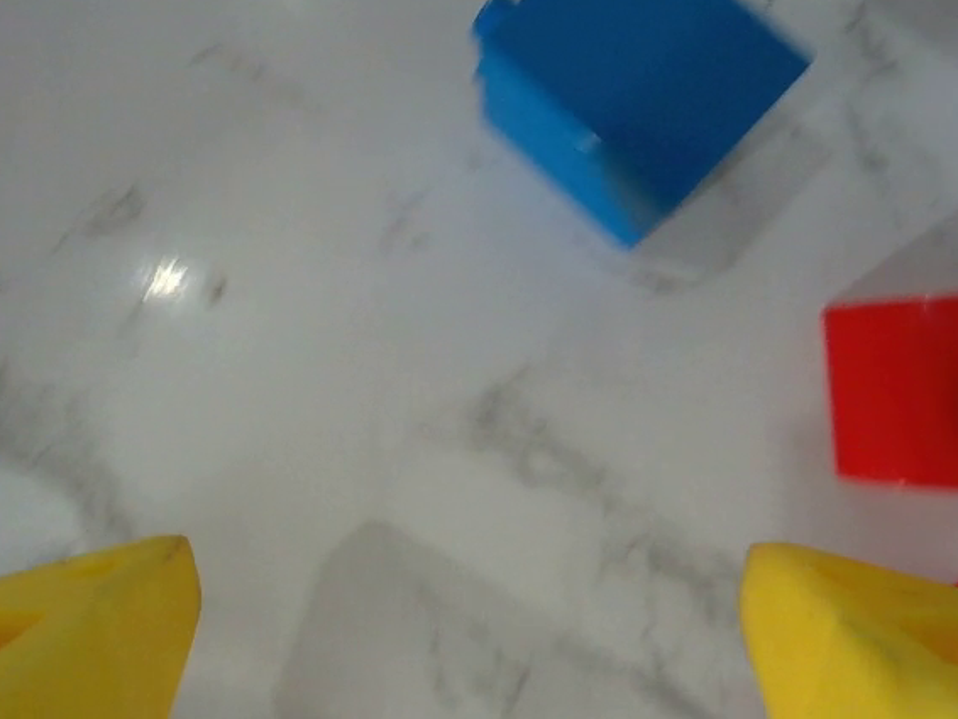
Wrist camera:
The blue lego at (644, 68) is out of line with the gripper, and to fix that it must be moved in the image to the left.
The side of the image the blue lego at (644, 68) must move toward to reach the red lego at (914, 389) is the right.
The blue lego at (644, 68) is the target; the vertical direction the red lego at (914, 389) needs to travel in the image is up.
